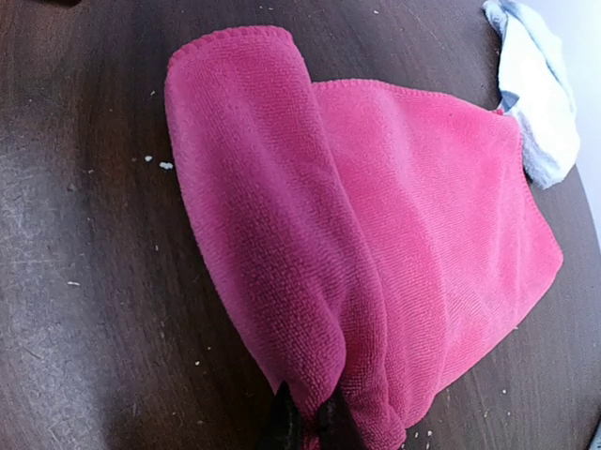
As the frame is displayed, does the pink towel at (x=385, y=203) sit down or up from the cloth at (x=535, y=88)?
Down

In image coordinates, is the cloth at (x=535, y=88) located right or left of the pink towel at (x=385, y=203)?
Right

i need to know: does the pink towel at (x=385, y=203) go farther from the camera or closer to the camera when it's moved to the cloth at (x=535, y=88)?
Farther

